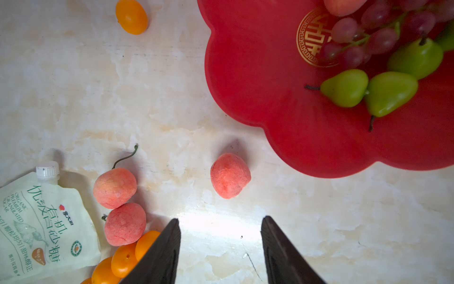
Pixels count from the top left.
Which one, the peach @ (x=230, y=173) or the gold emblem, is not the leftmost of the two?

The gold emblem

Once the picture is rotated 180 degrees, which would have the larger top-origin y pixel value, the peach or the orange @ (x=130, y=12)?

The orange

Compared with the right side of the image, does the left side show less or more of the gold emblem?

Less

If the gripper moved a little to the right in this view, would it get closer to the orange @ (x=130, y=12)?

No

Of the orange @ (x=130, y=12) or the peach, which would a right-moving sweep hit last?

The peach

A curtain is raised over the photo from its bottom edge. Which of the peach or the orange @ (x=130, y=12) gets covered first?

The peach

